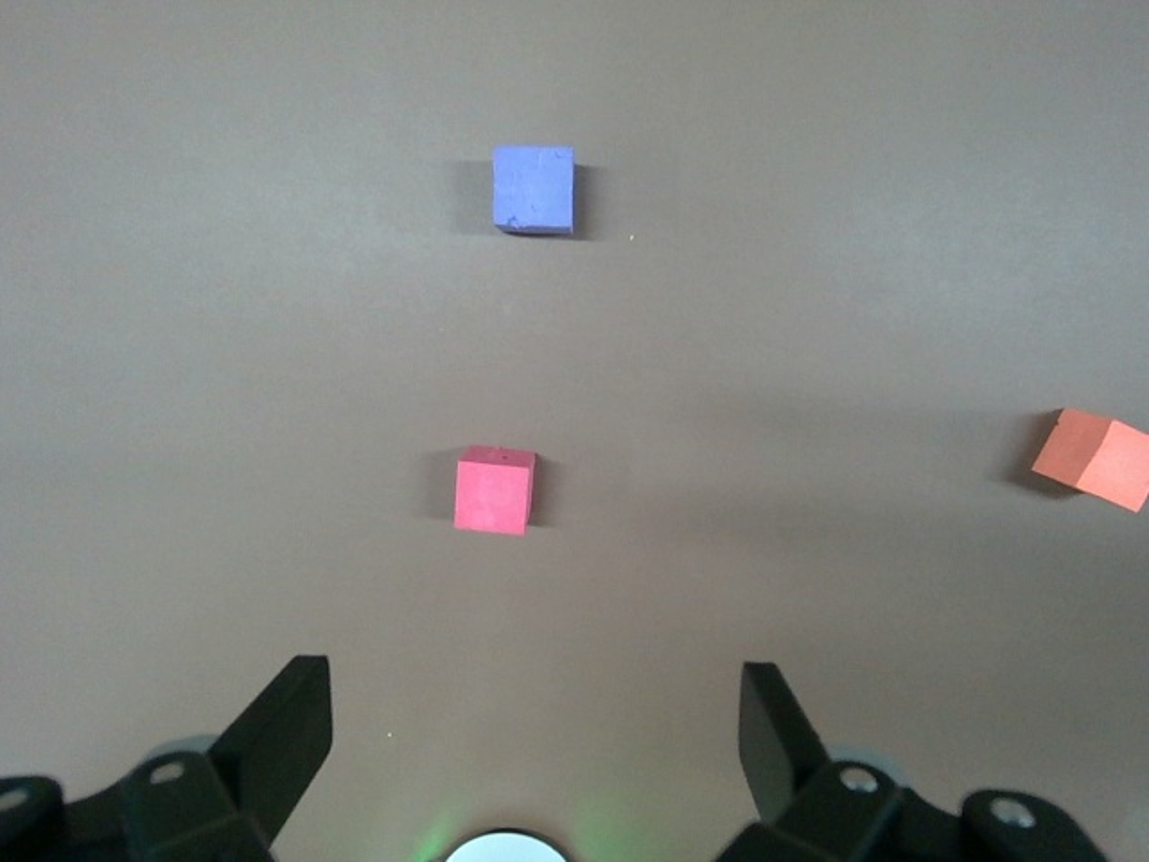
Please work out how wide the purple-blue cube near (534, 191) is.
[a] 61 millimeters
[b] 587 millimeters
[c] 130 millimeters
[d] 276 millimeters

[a]

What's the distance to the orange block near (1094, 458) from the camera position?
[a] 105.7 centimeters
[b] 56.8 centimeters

[b]

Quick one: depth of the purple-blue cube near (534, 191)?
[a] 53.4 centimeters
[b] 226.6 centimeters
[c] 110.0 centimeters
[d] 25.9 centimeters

[a]

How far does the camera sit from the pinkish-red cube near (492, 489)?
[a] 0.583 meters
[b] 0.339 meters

[a]

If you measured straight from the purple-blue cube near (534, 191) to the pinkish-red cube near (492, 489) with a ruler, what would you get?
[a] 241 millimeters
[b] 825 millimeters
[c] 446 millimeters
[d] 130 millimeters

[a]

